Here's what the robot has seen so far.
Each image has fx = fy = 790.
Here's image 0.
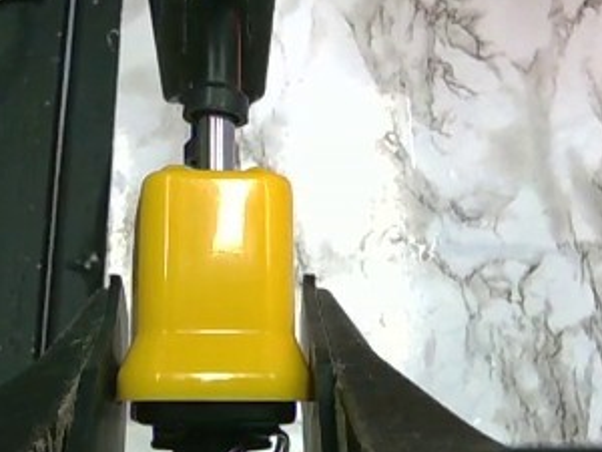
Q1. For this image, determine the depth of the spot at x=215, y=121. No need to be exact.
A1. About 128 millimetres from the camera.

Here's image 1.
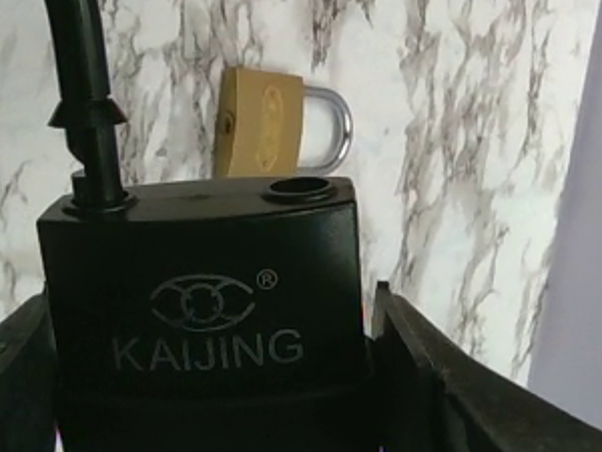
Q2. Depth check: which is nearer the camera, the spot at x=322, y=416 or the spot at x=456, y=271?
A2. The nearer one is the spot at x=322, y=416.

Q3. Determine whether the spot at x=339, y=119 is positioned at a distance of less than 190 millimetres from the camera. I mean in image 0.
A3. No

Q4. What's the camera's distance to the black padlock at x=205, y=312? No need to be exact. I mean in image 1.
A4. Roughly 123 millimetres from the viewpoint.

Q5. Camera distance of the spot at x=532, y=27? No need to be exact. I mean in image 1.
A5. Depth: 636 millimetres.

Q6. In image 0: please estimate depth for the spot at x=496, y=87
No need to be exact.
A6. The spot at x=496, y=87 sits about 480 millimetres away.

